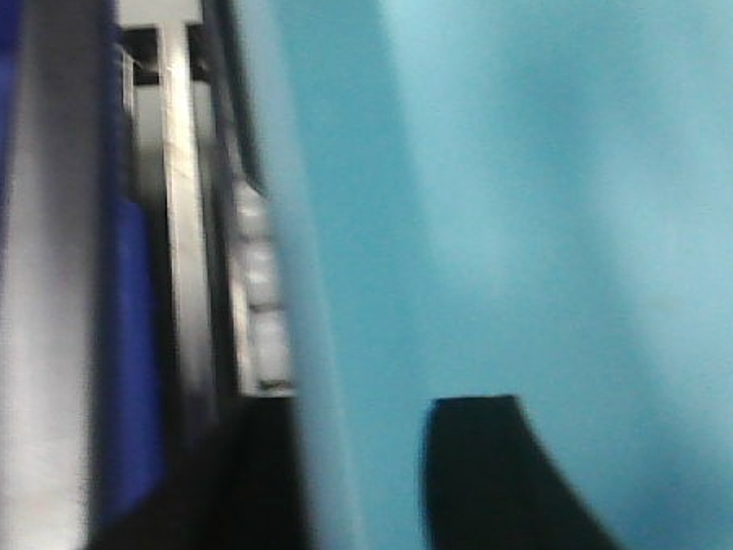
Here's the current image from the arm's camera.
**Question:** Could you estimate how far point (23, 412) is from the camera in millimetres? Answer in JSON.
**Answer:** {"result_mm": 266}

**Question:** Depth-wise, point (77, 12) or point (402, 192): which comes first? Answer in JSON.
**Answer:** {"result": "point (402, 192)"}

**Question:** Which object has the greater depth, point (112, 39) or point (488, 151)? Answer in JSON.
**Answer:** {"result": "point (112, 39)"}

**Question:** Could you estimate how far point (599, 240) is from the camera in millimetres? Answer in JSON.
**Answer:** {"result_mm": 201}

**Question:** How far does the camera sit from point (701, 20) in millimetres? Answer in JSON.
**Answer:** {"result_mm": 208}

